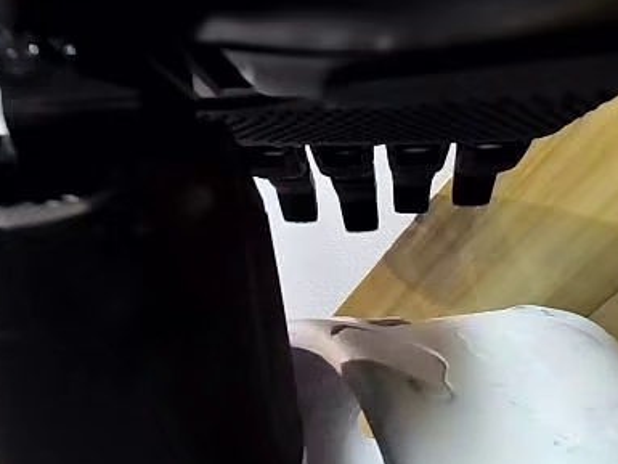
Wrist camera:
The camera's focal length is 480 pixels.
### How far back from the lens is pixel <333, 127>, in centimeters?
7.0 centimeters.

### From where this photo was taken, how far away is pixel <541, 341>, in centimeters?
9.1 centimeters.

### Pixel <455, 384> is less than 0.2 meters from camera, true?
Yes.

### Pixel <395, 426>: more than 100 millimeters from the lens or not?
No.

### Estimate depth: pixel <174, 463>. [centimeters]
5.3 centimeters.

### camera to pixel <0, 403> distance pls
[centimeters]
4.9 centimeters.

